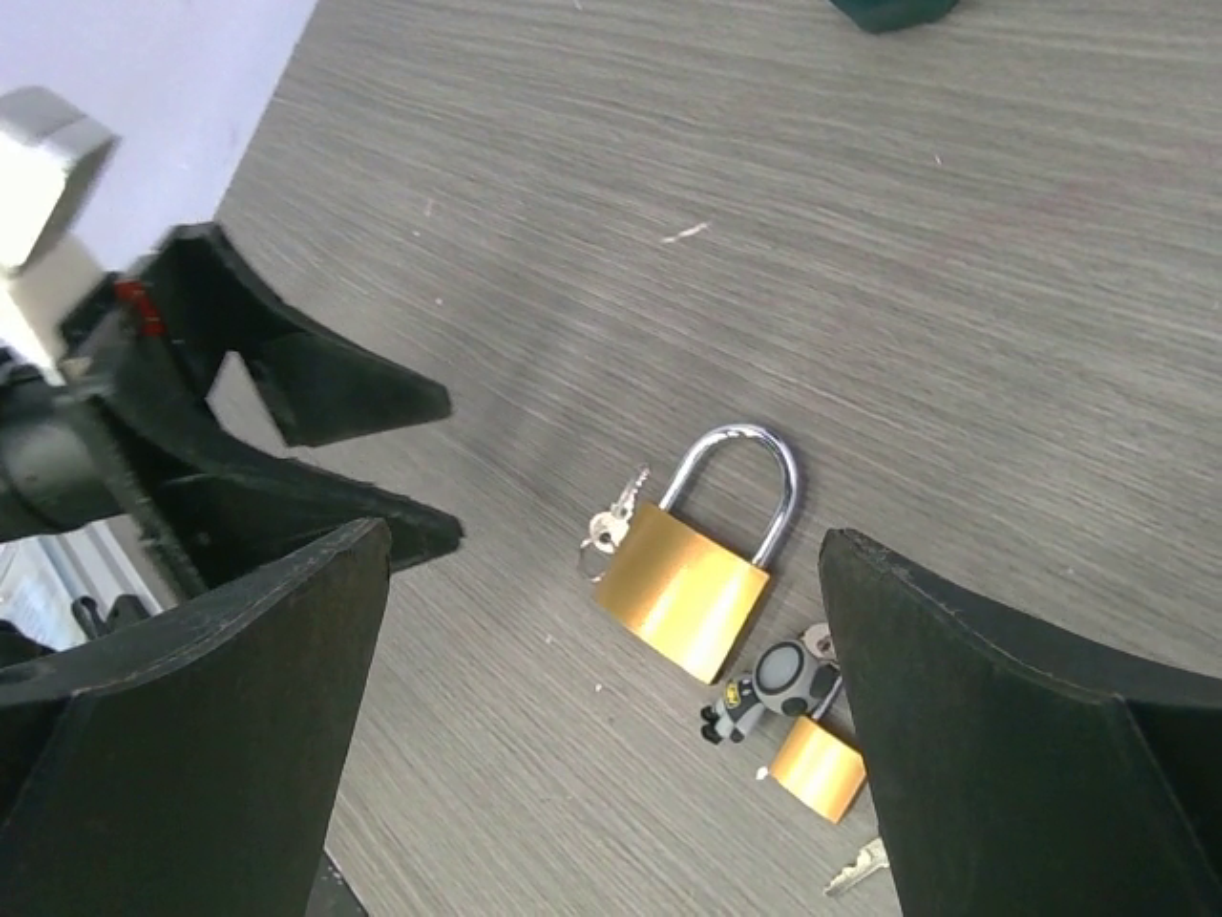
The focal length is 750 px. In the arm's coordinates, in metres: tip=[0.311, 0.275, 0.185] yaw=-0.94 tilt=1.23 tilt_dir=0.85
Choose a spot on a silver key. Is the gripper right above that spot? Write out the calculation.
Silver key: at (837, 887)
Where the gripper would land: (831, 615)
Gap right in the image ~ -0.006 m
Gap up in the image ~ -0.095 m
Image right, in the arm's axes = (cos(yaw), sin(yaw)) = (cos(-0.94), sin(-0.94)) = (0.590, -0.808)
Image up, in the arm's axes = (-sin(yaw), cos(yaw)) = (0.808, 0.590)
Move = gap right * image right + gap up * image up = -0.006 * (0.590, -0.808) + (-0.095) * (0.808, 0.590) = (-0.080, -0.051) m
New position = tip + move = (0.311, 0.275) + (-0.080, -0.051) = (0.231, 0.224) m
Length of the move = sqrt((-0.080)**2 + (-0.051)**2) = 0.095 m
Lined up (within 0.02 m)? 0.095 >= 0.02, so no
